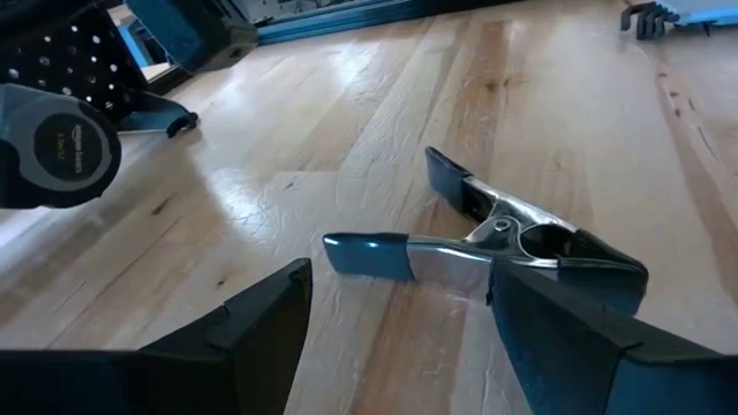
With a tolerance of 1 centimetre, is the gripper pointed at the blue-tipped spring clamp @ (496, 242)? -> No
